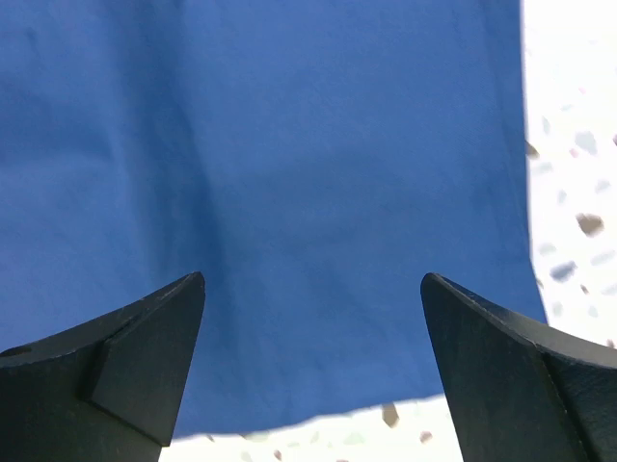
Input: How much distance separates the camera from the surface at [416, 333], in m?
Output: 0.271 metres
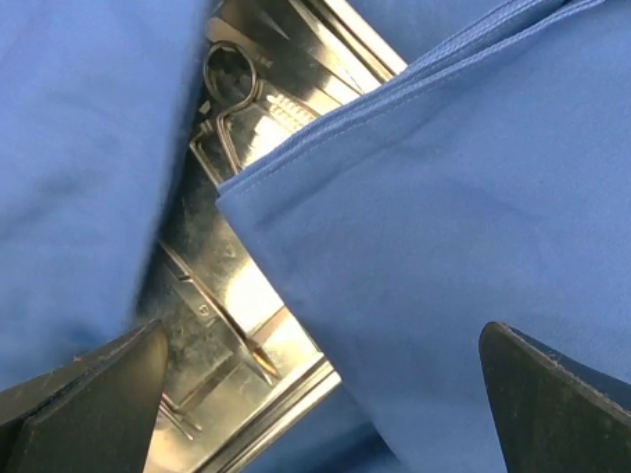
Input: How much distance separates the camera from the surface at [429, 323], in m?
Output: 0.177 metres
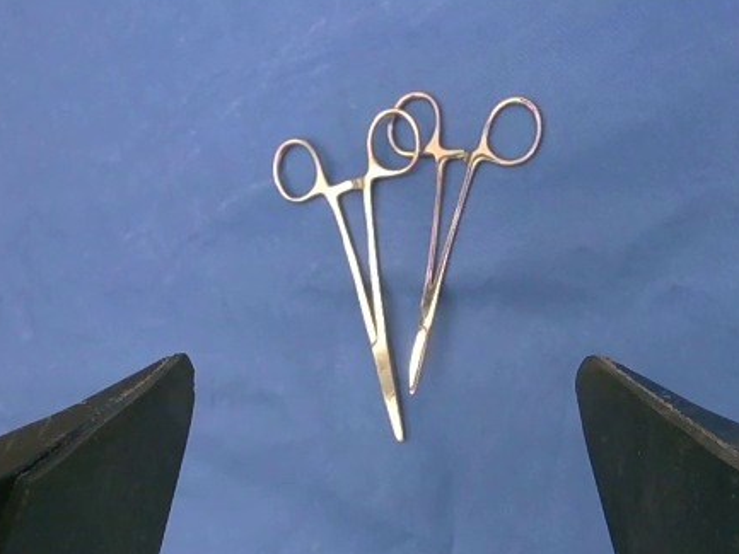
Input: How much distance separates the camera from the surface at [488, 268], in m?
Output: 0.274 metres
